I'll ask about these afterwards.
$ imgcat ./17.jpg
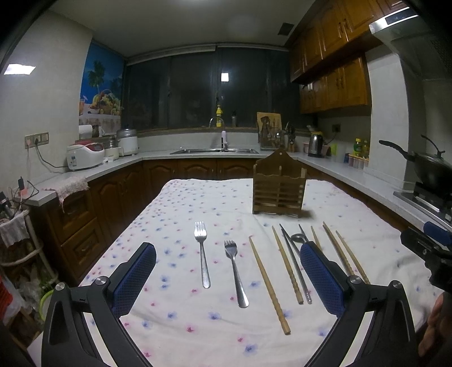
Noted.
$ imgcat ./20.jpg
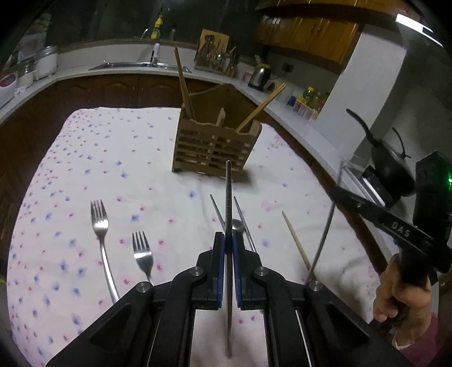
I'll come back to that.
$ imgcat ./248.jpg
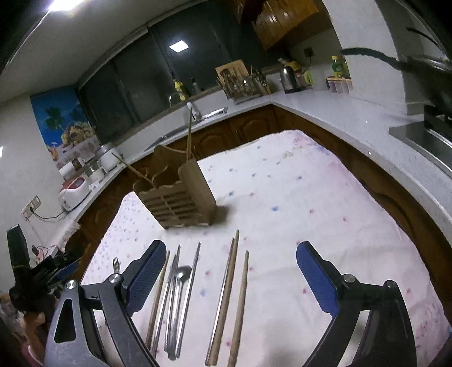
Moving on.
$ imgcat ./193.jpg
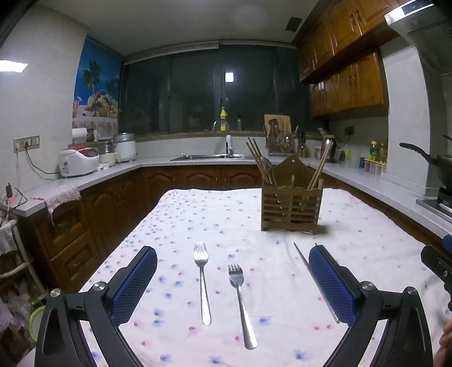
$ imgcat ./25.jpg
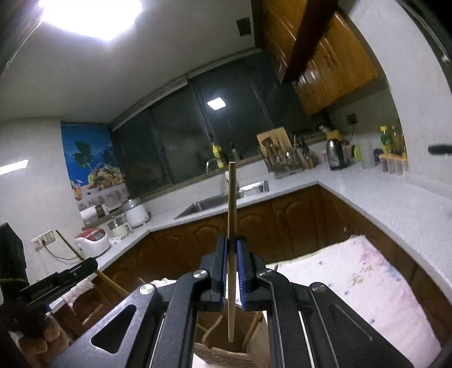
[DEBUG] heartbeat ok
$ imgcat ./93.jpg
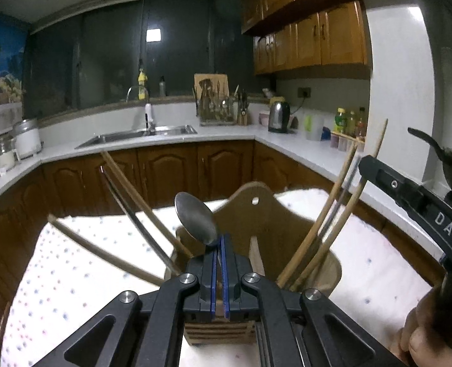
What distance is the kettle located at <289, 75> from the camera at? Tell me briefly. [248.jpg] It's 103.8 cm away.
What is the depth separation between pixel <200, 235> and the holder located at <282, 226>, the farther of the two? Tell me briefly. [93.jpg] Just about 7.6 cm.
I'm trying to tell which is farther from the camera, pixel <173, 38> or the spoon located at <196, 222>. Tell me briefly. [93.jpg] Pixel <173, 38>.
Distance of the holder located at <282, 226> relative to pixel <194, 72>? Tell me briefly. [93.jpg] Somewhere around 177.2 cm.
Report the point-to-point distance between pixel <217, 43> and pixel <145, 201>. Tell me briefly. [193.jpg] Straight line: 200.3 cm.
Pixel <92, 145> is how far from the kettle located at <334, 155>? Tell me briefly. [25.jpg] Around 257.1 cm, point to point.
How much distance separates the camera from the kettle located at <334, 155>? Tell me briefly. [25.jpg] I'd estimate 105.4 cm.
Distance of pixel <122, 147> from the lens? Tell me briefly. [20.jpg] Around 34.3 cm.
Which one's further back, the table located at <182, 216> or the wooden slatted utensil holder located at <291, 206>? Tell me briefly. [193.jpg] the table
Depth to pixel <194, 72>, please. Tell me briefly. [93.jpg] It's about 155.8 cm away.
